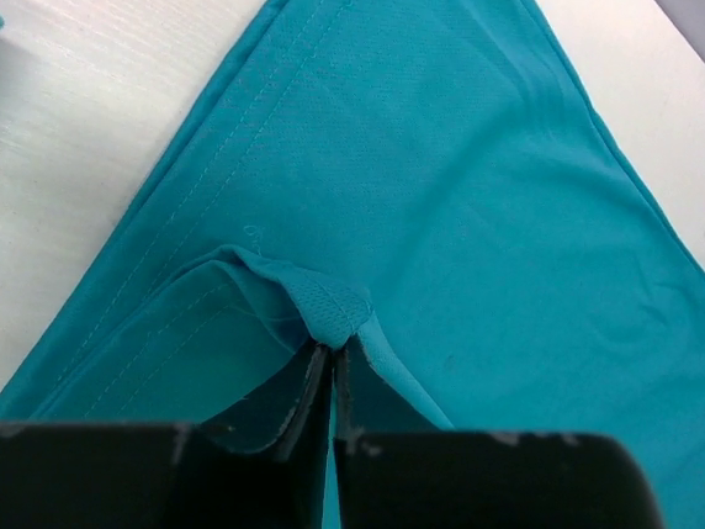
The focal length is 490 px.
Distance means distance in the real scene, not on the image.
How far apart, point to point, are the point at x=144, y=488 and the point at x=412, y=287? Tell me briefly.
Somewhere around 6.6 in.
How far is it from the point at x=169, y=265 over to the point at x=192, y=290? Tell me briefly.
They're about 0.4 in apart.
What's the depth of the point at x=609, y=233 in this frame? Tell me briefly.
Close to 9.8 in.
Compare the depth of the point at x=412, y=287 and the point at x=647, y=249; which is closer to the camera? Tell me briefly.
The point at x=412, y=287 is the nearer one.
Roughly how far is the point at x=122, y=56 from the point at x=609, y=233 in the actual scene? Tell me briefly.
They're about 9.1 in apart.
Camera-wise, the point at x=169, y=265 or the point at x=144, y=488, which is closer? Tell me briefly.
The nearer one is the point at x=144, y=488.
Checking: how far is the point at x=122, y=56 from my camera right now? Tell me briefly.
5.5 in.
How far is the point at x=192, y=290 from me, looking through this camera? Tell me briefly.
6.1 in, roughly.
